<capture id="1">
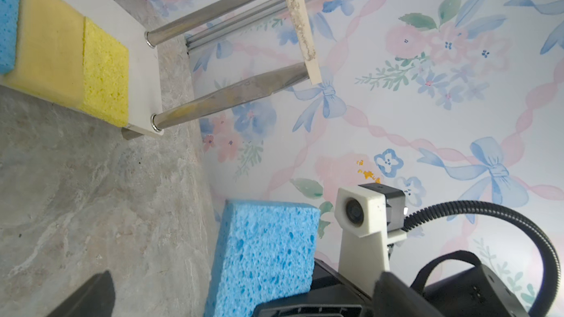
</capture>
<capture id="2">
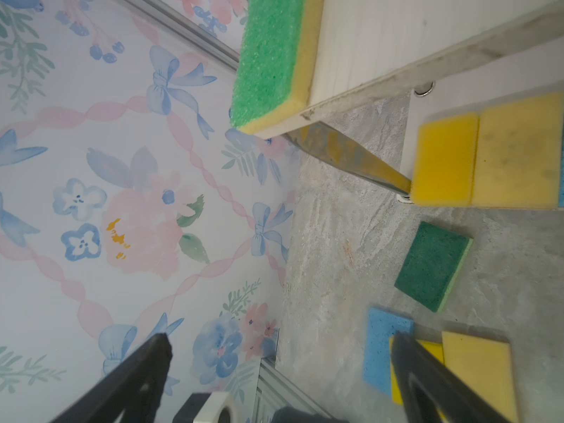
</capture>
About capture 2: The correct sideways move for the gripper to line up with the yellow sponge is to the right.
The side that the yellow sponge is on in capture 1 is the left.
